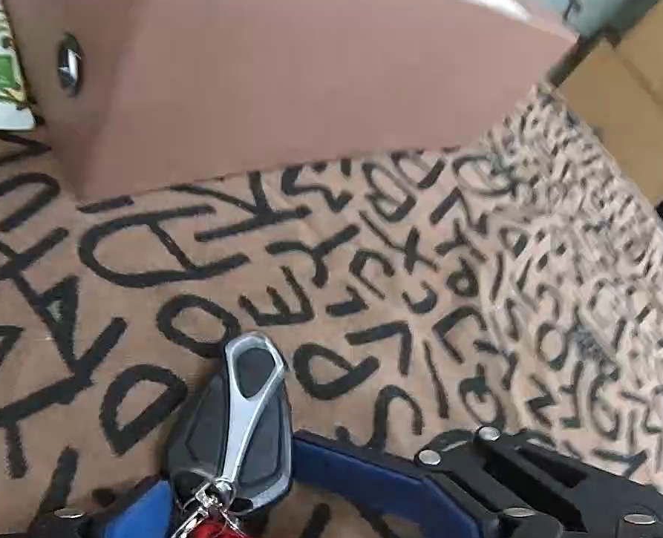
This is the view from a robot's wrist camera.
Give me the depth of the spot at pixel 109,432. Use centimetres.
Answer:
15.1 centimetres
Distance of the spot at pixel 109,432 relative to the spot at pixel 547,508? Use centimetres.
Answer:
13.8 centimetres
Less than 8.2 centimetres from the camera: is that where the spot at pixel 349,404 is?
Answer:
no
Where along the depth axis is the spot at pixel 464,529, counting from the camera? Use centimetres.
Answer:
13.7 centimetres
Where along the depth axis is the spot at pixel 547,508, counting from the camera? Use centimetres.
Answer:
15.3 centimetres
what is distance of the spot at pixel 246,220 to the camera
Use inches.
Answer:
9.4 inches
